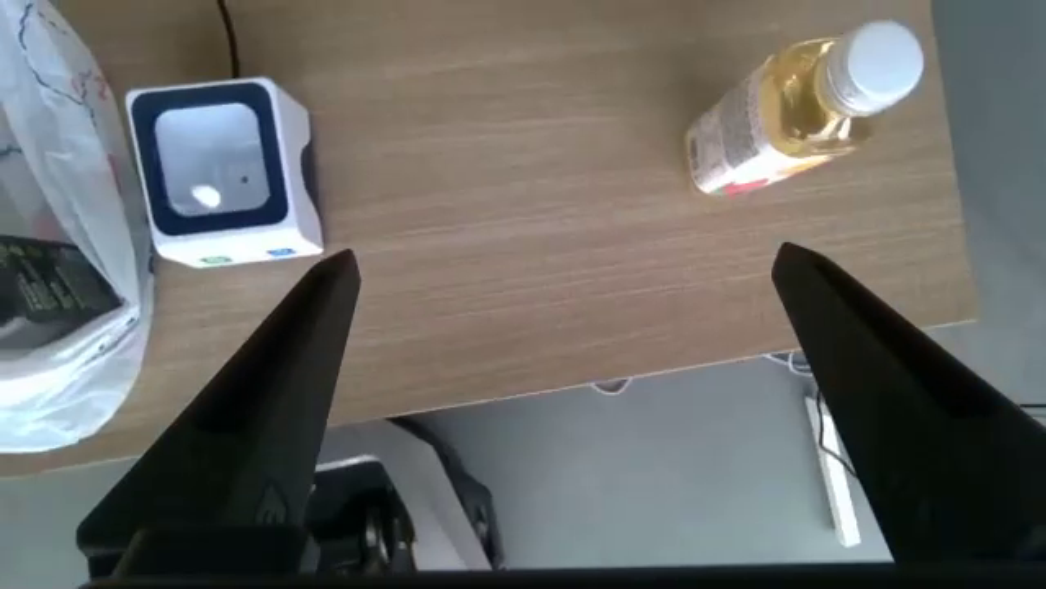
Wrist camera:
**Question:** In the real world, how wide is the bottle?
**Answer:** 6.5 cm

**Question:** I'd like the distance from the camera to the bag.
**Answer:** 31.9 cm

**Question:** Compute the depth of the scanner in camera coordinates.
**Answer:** 33.7 cm

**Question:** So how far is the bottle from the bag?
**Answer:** 43.3 cm

